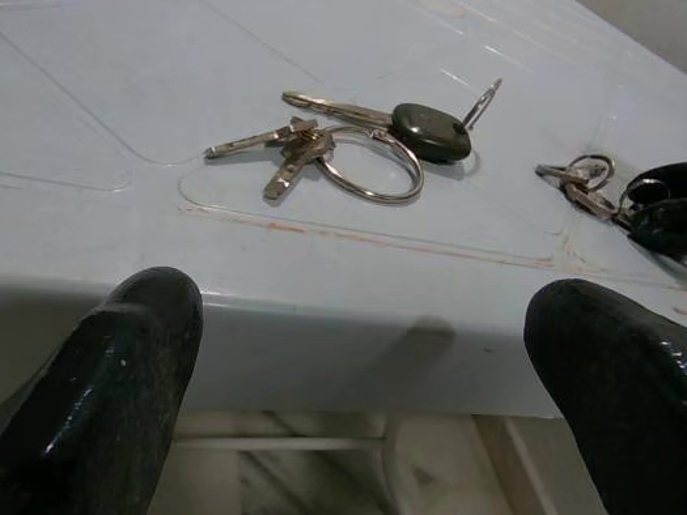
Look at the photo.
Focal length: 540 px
(1) How far is it from point (254, 249) over to point (559, 383)? Report lengths in millimeters. Return JSON.
Solution: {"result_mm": 79}
(2) Work out how far point (598, 92) is from the camera's viewpoint. Report lengths in millimeters. Return JSON.
Solution: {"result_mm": 395}
(3) Point (559, 383) is how far from the camera? Report lengths in millimeters. Return JSON.
Solution: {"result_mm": 93}
(4) From the camera, how far is point (102, 195)? Report lengths in millimeters. Return JSON.
Solution: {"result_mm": 133}
(5) What distance separates point (254, 249) from the camera? Report lengths in millimeters. Return JSON.
Solution: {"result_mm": 137}
